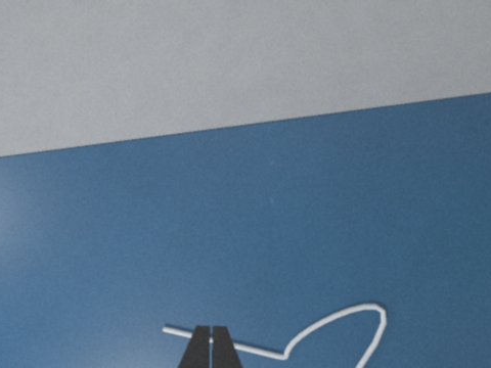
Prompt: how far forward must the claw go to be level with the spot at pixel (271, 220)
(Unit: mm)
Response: 167

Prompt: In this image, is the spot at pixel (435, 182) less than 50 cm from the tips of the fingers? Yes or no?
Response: yes

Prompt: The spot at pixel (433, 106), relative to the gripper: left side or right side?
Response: right

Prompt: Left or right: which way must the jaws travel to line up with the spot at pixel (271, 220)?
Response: right

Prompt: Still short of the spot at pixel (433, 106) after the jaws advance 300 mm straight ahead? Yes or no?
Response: no

